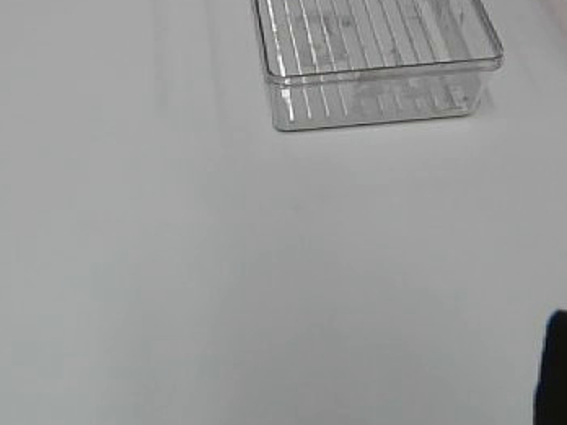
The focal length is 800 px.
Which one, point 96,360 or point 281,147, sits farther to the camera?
point 281,147

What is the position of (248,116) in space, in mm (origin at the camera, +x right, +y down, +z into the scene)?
(-21, -59, 488)

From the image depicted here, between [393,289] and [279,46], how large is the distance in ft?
0.630

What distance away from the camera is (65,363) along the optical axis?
38.6cm

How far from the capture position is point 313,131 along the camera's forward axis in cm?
48.2

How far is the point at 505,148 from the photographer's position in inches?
18.86

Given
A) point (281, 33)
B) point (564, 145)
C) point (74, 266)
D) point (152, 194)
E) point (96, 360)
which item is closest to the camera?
point (96, 360)

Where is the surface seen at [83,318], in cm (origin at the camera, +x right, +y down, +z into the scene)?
(-10.0, 5.3, 40.1)

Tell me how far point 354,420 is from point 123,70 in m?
0.264

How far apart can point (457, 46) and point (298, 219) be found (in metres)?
0.167

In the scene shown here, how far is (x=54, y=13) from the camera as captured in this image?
1.764ft

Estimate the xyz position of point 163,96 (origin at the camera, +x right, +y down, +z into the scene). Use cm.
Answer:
(-7.5, -7.2, 49.5)

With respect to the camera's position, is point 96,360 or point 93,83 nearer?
point 96,360

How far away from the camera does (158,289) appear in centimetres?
41.2

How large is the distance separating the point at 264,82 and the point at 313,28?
0.061 meters

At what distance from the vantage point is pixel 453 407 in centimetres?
38.3

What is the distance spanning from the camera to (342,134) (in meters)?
0.482

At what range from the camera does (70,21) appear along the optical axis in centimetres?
53.4

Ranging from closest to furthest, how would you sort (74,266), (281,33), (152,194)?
(74,266), (152,194), (281,33)

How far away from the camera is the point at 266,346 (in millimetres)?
397

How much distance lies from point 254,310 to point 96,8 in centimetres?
26.0

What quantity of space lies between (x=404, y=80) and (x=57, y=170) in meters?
0.207

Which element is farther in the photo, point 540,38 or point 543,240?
point 540,38
